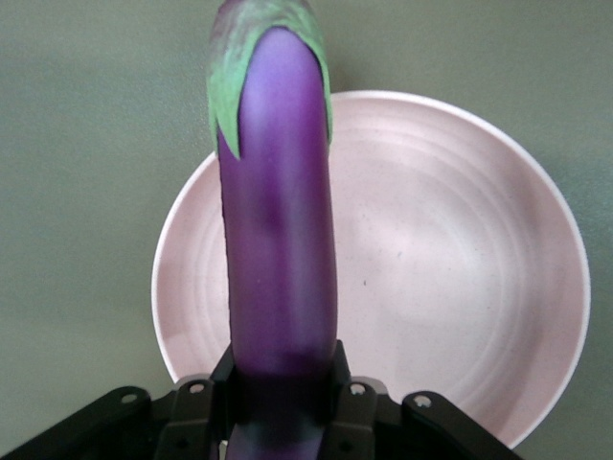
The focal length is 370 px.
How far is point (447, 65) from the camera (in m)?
0.167
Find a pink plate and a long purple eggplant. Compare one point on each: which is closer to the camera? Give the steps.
Pink plate: pixel (465, 277), depth ≈ 18.0 cm
Long purple eggplant: pixel (269, 110), depth ≈ 10.3 cm
Depths: 10.3 < 18.0
Closer: long purple eggplant
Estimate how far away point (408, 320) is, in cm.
18.8
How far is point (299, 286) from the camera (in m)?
0.115
